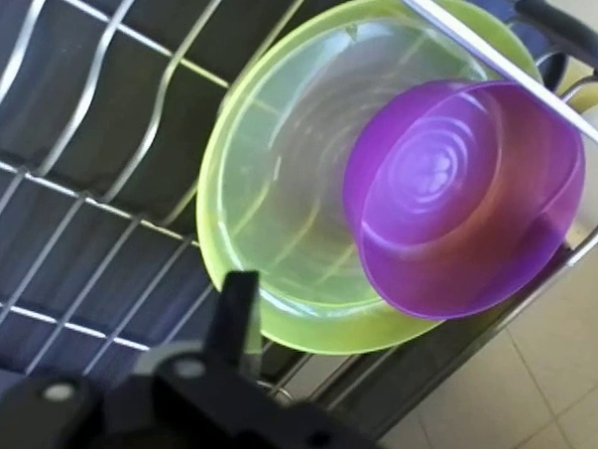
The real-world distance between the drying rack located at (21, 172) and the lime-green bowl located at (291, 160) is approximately 13 centimetres.
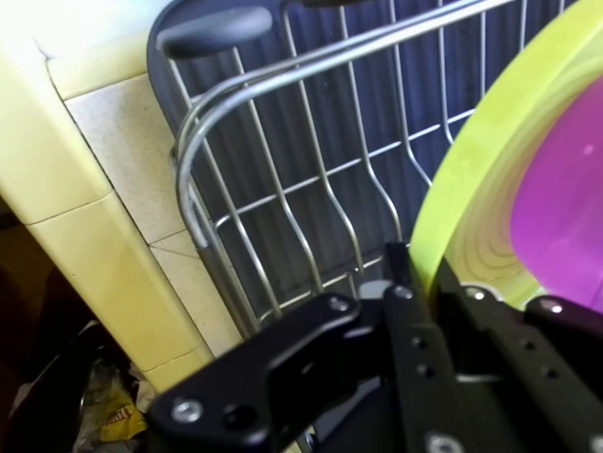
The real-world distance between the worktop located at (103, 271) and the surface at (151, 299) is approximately 4 centimetres.
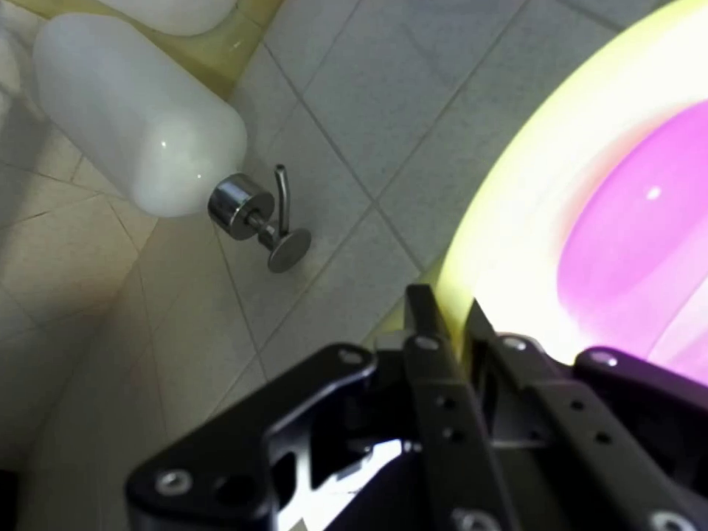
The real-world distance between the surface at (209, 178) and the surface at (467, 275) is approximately 18 centimetres.
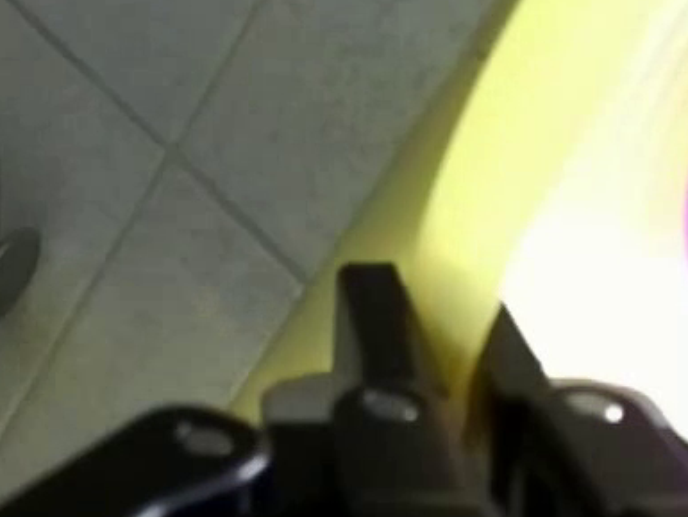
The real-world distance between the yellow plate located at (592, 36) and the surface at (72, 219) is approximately 20 centimetres.
